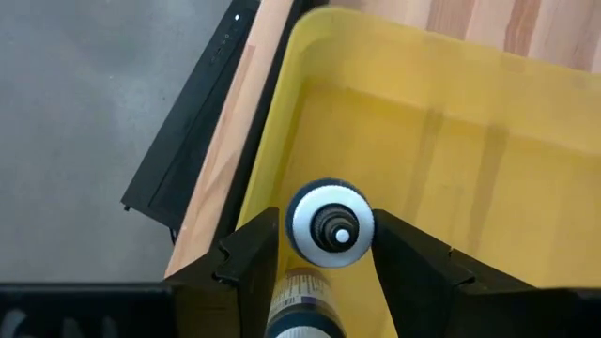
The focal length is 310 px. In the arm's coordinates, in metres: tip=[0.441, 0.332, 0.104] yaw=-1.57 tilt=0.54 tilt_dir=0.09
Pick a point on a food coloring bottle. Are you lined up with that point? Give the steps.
Food coloring bottle: at (328, 225)
Where the gripper would land: (330, 224)
Gap right in the image ≈ -0.002 m
Gap up in the image ≈ -0.001 m
Image right, in the arm's axes = (cos(yaw), sin(yaw)) = (cos(-1.57), sin(-1.57)) = (0.001, -1.000)
Image up, in the arm's axes = (-sin(yaw), cos(yaw)) = (1.000, 0.001)
Move = gap right × image right + gap up × image up = -0.002 × (0.001, -1.000) + (-0.001) × (1.000, 0.001) = (-0.001, 0.002) m
Goal = tip + move = (0.441, 0.332) + (-0.001, 0.002) = (0.440, 0.334) m
Distance to move = √((-0.001)² + 0.002²) = 0.002 m
Lined up (within 0.02 m)? 0.002 < 0.02, so yes
